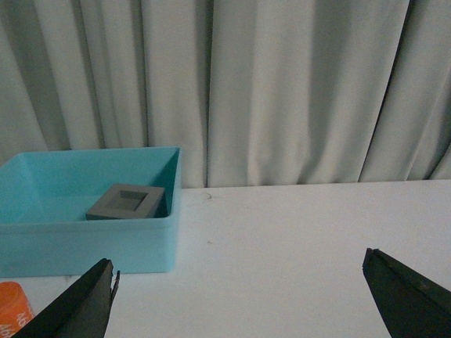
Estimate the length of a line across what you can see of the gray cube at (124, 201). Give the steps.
True size ≈ 9.8 cm
Edge pixels: (96, 202), (162, 200)
Size in the image = sqrt((162 - 96)^2 + (202 - 200)^2) = 66 px
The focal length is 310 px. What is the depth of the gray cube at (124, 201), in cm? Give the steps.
Depth = focal length * true size / size in the image = 310 * 9.8 / 66 = 46.0 cm
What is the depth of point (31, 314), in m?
0.34
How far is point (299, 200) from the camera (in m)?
0.61
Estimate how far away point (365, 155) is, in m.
0.62
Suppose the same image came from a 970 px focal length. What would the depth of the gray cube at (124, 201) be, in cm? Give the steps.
Depth = focal length * true size / size in the image = 970 * 9.8 / 66 = 144.0 cm
